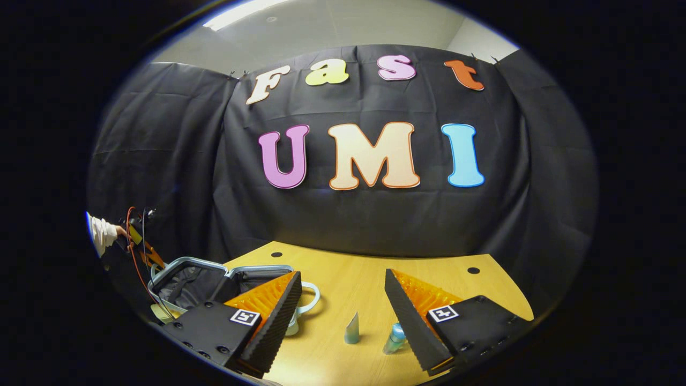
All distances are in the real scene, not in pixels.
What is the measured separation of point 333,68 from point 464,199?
3.567 feet

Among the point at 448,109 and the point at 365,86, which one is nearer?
the point at 448,109

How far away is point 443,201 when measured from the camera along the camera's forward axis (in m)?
0.62

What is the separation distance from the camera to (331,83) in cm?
76.5

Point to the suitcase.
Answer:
(187, 284)

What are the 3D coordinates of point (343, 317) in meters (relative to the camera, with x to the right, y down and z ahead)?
(0.000, 0.391, 0.382)

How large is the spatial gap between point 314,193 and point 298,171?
5.51 inches

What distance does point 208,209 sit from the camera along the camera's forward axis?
0.92m

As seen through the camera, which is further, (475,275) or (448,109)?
(448,109)

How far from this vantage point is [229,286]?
387mm

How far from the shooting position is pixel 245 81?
91.4 cm

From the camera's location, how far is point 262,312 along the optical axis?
7.6 centimetres

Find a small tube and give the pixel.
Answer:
[352, 328]

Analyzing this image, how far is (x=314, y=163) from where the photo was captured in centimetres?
76.0

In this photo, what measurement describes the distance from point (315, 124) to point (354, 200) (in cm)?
45.8

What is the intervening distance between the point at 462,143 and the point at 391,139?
12.92 inches

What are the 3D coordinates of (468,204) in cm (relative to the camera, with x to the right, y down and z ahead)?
(52.6, 3.2, 58.7)

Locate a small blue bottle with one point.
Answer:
[395, 338]

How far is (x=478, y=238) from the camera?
590 millimetres

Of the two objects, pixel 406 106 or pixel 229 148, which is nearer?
pixel 406 106
